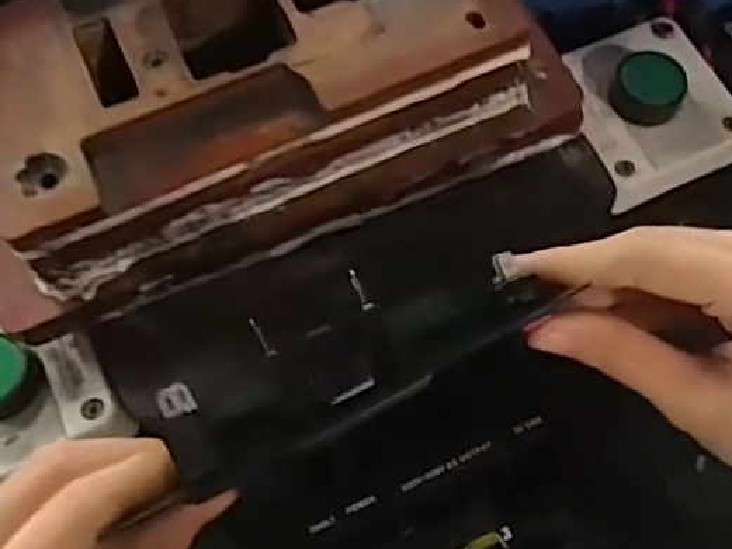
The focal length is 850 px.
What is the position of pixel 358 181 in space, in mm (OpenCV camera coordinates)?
(-2, -32, 302)

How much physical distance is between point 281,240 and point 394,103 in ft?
0.204

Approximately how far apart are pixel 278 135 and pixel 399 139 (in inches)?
1.81

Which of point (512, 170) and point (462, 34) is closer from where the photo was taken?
point (462, 34)

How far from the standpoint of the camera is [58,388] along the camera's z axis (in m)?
0.308

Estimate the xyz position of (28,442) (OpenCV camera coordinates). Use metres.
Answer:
(-0.116, 0.059, 0.303)

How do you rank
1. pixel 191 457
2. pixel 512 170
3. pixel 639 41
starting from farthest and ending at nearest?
pixel 639 41, pixel 512 170, pixel 191 457

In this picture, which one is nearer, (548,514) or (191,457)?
(191,457)

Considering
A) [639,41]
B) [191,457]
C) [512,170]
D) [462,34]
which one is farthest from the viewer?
[639,41]

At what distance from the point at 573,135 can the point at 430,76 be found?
0.233ft

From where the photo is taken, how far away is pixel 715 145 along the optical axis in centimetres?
33.5

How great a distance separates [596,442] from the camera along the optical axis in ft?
1.018

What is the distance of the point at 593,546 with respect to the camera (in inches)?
11.97

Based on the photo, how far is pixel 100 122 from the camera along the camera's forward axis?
0.279 m

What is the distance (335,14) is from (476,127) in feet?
0.207

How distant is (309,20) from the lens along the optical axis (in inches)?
11.39

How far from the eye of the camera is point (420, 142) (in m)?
0.305

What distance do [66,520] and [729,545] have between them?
9.24 inches

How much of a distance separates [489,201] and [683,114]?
94 mm

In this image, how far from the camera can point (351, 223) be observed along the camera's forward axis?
311mm

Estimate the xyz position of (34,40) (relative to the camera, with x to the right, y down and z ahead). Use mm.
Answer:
(-108, -77, 295)

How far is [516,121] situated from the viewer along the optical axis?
1.013 ft
